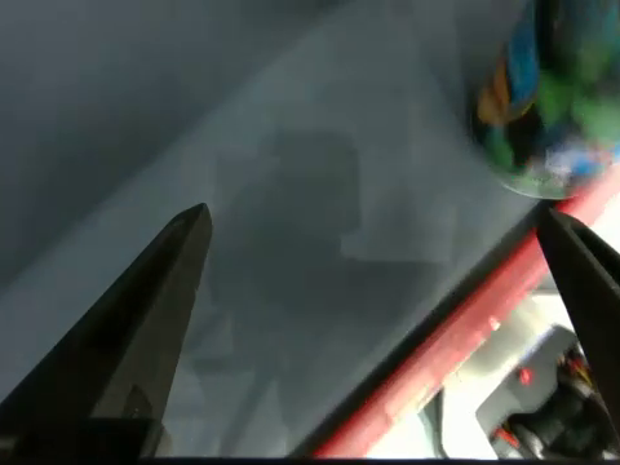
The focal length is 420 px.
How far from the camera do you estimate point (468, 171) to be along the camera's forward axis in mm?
185

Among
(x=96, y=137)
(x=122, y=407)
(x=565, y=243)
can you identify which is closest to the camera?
(x=122, y=407)

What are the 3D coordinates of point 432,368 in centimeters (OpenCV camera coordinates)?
(5.4, 6.0, 18.2)

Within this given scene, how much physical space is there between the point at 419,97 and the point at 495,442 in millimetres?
875

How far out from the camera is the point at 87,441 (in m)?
0.06

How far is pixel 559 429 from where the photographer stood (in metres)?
0.83

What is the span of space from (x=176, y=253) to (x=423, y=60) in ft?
0.51

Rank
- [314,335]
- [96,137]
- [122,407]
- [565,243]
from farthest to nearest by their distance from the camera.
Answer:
1. [96,137]
2. [314,335]
3. [565,243]
4. [122,407]

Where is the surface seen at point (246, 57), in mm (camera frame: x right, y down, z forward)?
(-31, -87, 215)

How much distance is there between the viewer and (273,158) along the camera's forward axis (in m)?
0.20

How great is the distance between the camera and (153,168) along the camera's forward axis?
0.684 feet

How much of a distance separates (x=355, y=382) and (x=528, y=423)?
0.86 meters

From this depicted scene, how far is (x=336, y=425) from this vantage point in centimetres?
17.2

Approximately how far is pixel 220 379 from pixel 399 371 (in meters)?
0.08

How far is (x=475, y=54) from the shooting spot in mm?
197

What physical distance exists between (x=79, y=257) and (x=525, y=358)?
89.8 cm

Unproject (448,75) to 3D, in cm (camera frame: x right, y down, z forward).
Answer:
(6.6, -7.5, 19.7)

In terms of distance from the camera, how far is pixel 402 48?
0.669ft

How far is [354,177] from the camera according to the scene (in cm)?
19.3

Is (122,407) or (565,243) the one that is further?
(565,243)

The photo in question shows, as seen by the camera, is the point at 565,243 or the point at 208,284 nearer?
the point at 565,243

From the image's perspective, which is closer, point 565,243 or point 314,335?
point 565,243

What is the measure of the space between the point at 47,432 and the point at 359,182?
0.15m
